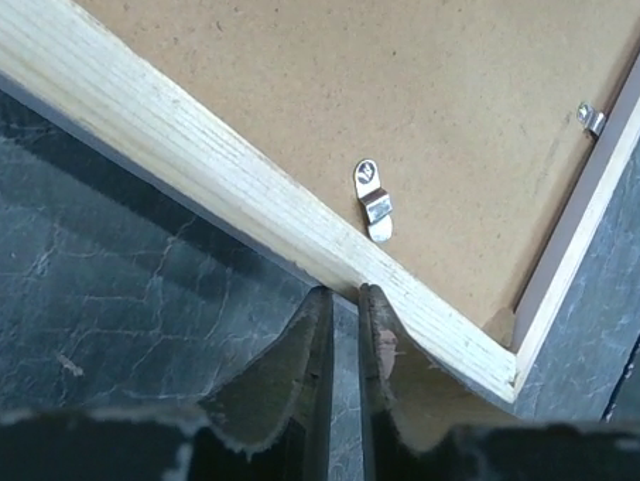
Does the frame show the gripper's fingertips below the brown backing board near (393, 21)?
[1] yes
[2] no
1
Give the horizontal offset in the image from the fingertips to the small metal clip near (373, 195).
Right 8 millimeters
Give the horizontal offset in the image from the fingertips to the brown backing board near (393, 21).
Right 12 millimeters
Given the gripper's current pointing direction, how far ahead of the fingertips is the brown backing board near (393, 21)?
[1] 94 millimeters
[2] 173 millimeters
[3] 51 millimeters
3
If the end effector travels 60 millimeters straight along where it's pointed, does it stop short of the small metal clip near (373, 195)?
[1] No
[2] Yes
1
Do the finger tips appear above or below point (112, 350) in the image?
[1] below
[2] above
2
